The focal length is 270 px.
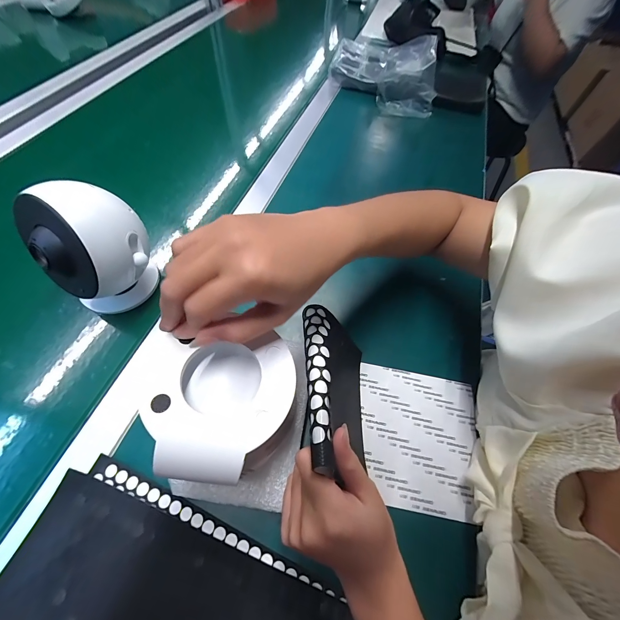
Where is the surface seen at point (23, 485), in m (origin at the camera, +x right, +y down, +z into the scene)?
(-0.258, 0.158, 0.246)

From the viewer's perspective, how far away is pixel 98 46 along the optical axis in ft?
2.70

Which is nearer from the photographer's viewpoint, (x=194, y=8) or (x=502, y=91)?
(x=194, y=8)

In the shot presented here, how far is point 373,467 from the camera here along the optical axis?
27.1 centimetres

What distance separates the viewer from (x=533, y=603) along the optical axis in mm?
182

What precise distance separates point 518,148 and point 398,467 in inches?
59.88

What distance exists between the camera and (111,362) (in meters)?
0.31

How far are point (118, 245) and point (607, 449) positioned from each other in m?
0.42

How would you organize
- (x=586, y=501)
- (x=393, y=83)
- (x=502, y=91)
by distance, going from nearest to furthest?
(x=586, y=501)
(x=393, y=83)
(x=502, y=91)

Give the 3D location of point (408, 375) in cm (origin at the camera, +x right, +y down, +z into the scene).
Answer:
(11.6, 7.7, 32.0)

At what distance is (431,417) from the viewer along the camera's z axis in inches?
11.80

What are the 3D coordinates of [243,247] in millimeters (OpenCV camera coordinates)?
(-34, -32, 140)

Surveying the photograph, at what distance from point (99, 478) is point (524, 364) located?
0.37 m

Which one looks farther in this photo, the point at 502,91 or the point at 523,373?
the point at 502,91

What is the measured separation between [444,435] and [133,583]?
305 millimetres

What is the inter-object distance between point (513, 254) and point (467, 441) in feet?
0.65

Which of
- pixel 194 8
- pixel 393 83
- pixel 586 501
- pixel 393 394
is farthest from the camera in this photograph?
pixel 194 8

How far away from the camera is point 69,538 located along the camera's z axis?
22.4 centimetres

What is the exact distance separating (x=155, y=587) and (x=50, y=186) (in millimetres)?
354

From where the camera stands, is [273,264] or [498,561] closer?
[273,264]

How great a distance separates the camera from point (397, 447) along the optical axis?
11.13 inches

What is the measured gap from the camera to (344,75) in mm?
631

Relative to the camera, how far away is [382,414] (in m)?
0.30
